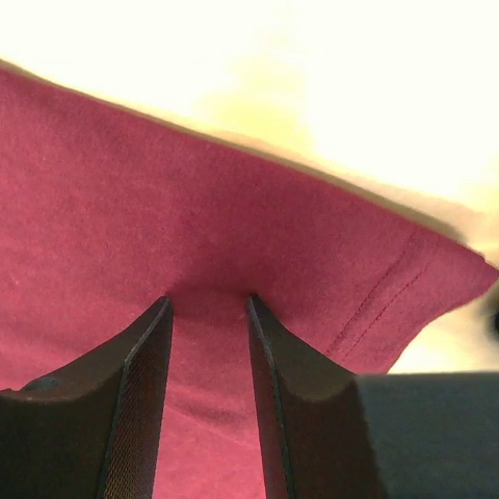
The camera is separated from the maroon t-shirt @ [49, 208] by 0.144 m.
For the fingers to line up with the maroon t-shirt @ [49, 208], the hand should shift 0.056 m to the left.
